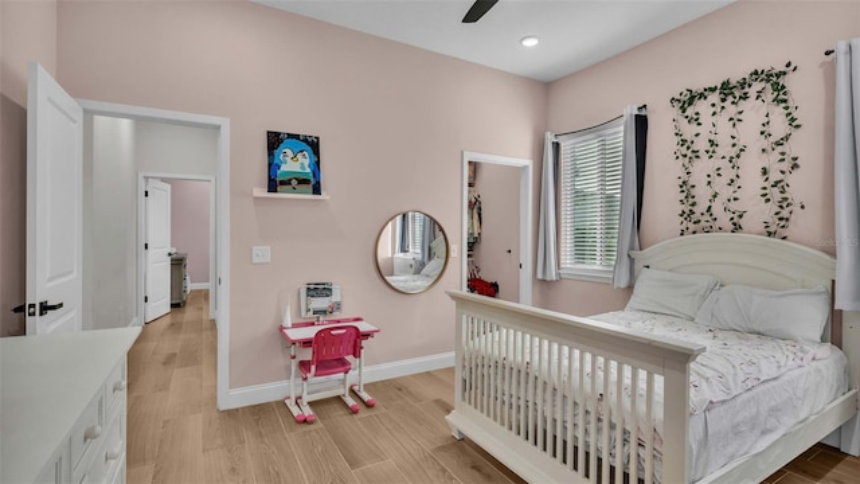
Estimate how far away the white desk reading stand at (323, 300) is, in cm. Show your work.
Edge pixels: (299, 299), (341, 299)
Actual size: about 32.8 cm
Size in pixels = 341 - 299 = 42 px
Focal length: about 420 px
Depth = focal length * actual size / size in pixels = 420 * 32.8 / 42 = 328.0 cm
